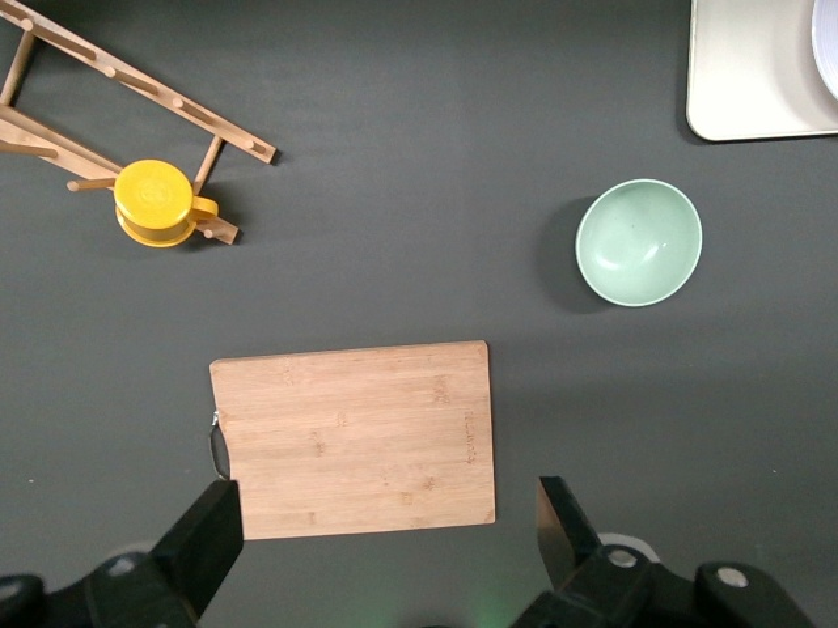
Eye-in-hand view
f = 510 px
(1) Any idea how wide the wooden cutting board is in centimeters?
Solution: 32
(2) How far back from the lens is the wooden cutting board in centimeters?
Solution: 62
